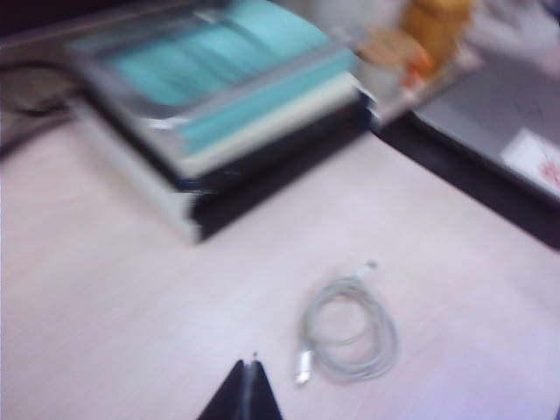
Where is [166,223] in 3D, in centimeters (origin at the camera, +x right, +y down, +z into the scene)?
(-11.6, 1.2, 38.3)

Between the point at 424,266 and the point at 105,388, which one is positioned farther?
the point at 424,266

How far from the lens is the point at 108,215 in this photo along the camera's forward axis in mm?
379

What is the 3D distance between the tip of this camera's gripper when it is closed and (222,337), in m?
0.24

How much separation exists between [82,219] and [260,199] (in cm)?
16.8

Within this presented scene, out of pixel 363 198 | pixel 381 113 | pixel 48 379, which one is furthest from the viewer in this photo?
pixel 381 113

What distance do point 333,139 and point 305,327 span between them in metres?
0.23

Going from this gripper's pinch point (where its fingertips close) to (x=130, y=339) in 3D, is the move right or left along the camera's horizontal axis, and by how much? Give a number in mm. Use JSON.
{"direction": "left", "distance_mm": 112}

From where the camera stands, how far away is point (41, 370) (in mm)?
287

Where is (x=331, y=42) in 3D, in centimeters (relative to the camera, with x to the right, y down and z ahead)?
(4.9, -18.8, 44.4)

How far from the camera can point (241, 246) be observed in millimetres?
378

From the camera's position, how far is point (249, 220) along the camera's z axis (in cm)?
39.9

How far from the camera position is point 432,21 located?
549 mm

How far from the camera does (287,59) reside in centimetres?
41.3

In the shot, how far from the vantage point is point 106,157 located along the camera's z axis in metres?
0.42

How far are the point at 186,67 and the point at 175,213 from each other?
0.14 meters

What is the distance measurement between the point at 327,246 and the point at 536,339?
0.20 m

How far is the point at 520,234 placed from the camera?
44.3 centimetres

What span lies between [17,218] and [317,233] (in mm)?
279

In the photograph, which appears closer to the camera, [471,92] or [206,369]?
[206,369]

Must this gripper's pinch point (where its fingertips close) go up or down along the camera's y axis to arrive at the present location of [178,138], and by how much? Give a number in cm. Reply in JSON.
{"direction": "up", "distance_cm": 9.9}

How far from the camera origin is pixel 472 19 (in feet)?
1.96

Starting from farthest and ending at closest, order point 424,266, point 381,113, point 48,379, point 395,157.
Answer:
point 381,113 → point 395,157 → point 424,266 → point 48,379

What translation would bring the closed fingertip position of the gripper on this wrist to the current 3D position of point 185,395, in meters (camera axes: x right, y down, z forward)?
(-0.065, 0.096, 0.195)

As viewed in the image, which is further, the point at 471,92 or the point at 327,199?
the point at 471,92

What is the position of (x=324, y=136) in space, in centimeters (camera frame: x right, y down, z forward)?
(4.2, -8.4, 45.0)

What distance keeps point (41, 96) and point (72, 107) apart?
0.111 ft
